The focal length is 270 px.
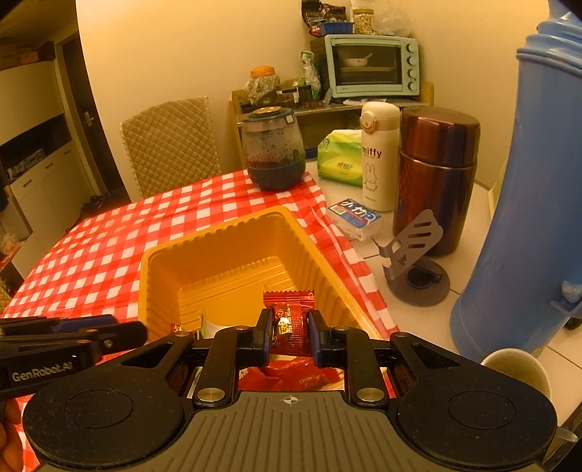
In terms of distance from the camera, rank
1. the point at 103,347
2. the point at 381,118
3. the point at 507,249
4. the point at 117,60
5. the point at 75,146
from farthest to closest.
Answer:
the point at 75,146 → the point at 117,60 → the point at 381,118 → the point at 507,249 → the point at 103,347

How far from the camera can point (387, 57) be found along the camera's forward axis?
3.051 feet

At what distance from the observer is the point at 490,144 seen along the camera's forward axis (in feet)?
2.456

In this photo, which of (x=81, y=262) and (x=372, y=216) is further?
(x=81, y=262)

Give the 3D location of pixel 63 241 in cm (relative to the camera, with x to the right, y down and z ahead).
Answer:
(-63.6, -2.6, 56.8)

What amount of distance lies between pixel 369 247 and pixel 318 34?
110.2 cm

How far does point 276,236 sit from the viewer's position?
0.385 meters

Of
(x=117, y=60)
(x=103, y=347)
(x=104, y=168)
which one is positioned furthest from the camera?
(x=104, y=168)

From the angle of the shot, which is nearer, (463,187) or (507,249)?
(507,249)

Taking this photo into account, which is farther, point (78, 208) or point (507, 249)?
point (78, 208)

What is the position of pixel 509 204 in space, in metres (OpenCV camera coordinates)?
(0.174, -0.036, 0.161)

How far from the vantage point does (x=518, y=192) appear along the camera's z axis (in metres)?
0.145

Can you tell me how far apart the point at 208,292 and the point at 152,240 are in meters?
0.214

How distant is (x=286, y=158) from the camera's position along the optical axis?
0.509m

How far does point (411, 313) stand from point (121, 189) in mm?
3429

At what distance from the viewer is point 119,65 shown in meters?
0.941

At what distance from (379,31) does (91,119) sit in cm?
302.6

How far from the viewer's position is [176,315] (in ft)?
1.068

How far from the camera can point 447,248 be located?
1.136 feet

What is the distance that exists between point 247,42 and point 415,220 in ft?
4.196

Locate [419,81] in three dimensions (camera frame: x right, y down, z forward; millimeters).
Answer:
(615, -800, 997)

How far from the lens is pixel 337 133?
1.754 feet

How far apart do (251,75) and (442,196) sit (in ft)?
3.636
